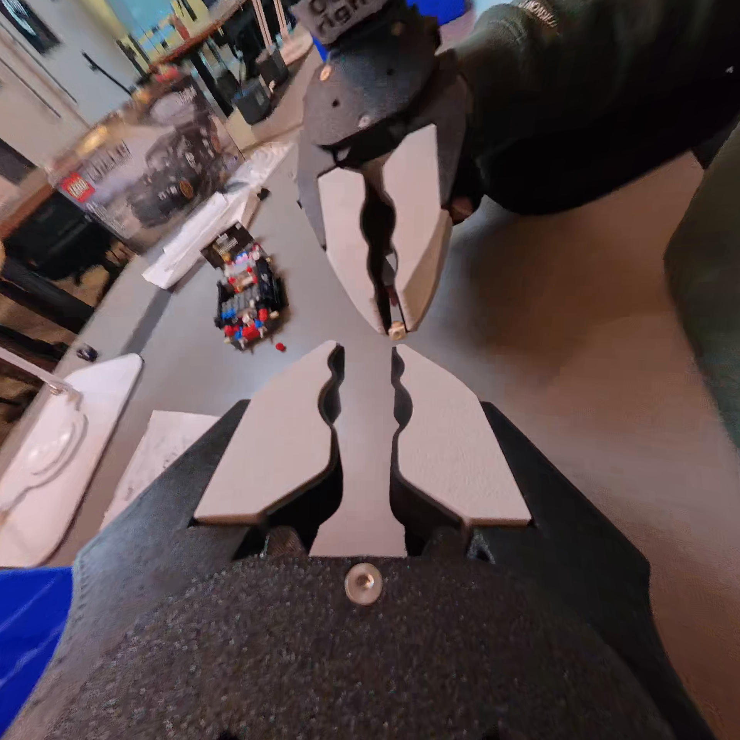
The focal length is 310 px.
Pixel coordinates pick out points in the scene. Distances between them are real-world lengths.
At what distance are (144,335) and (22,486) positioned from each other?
20.3 cm

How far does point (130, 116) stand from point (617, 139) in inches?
24.20

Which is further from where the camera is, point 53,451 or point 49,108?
point 49,108

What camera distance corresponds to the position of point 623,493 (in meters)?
0.150

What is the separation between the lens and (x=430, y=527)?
2.71 inches

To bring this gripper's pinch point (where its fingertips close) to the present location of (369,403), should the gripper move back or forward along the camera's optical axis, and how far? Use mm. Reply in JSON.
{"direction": "forward", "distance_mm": 87}

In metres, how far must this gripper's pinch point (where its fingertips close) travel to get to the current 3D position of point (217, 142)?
0.617

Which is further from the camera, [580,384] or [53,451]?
[53,451]

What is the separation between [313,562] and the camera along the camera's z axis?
0.169 ft

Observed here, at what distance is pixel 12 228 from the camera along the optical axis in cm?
119.2

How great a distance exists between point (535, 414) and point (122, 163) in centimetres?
65.6

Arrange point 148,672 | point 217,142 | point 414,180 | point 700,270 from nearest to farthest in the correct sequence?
point 148,672
point 414,180
point 700,270
point 217,142

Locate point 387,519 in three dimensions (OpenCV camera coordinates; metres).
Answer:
(0.010, 0.089, 0.185)

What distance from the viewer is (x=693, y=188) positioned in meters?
0.214

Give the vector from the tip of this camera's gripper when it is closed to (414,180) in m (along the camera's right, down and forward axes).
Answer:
(0.022, -0.079, 0.001)

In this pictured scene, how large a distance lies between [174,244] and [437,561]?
2.008 ft

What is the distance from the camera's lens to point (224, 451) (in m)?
0.076

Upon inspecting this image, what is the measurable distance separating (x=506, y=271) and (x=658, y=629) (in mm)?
215

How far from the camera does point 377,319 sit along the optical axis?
0.156 metres

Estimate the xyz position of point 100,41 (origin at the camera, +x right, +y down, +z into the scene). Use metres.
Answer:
(-3.499, -4.271, 4.035)

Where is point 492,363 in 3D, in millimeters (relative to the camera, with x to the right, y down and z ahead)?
(82, -4, 208)

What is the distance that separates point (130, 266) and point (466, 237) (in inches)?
23.44

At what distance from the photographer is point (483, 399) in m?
0.199

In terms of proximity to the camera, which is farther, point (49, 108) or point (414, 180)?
point (49, 108)

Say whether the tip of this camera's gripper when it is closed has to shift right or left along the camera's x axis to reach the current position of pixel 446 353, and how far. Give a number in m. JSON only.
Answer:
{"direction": "right", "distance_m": 0.057}

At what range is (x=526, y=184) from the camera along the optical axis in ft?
0.842

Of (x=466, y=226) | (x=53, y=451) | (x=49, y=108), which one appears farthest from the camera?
(x=49, y=108)
